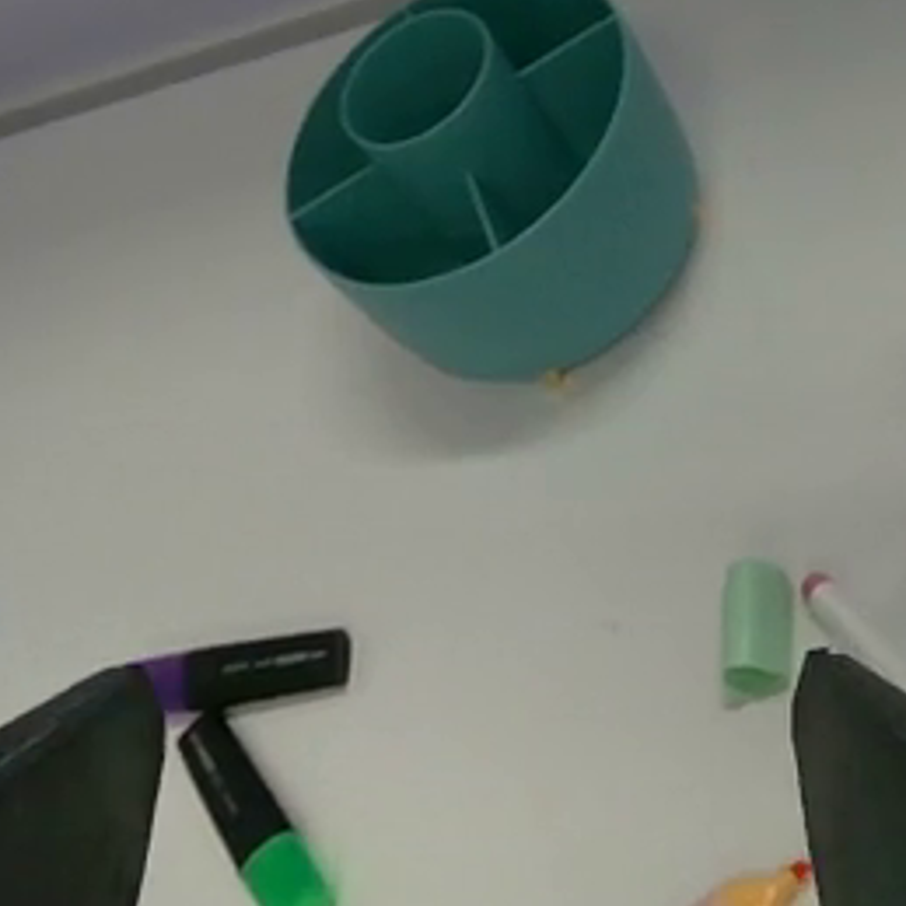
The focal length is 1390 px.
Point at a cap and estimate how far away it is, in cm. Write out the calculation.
Position in the image: (753, 596)
Endpoints: (757, 561), (757, 697)
Size in pixels = 697 - 561 = 136 px
Physical size ≈ 4.5 cm
Distance from the camera = focal length × physical size / size in pixels = 1390 × 4.5 / 136 = 46.0 cm
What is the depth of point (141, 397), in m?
0.673
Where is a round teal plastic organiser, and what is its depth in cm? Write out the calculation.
Position in the image: (491, 176)
Endpoints: (367, 38), (641, 313)
Size in pixels = √((641 - 367)² + (313 - 38)²) = 388 px
Physical size ≈ 14.3 cm
Distance from the camera = focal length × physical size / size in pixels = 1390 × 14.3 / 388 = 51.2 cm
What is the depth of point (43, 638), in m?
0.633
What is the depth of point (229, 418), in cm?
63.8
